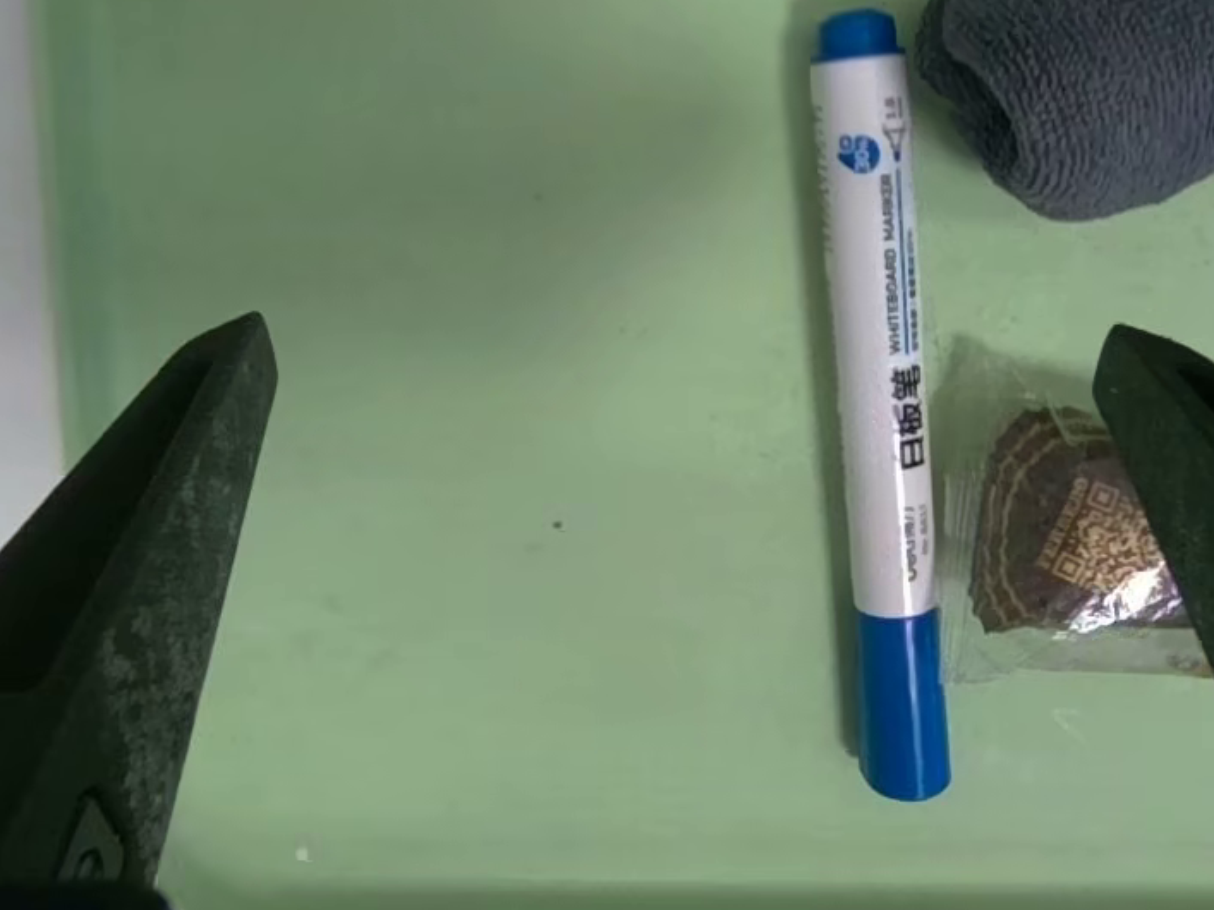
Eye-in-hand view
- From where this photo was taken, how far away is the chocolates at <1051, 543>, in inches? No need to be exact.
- Depth: 7 inches.
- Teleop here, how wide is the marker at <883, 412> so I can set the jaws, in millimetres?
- 15 millimetres wide.
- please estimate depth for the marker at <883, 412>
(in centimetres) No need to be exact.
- Around 20 centimetres.
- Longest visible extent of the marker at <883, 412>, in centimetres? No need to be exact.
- Around 15 centimetres long.
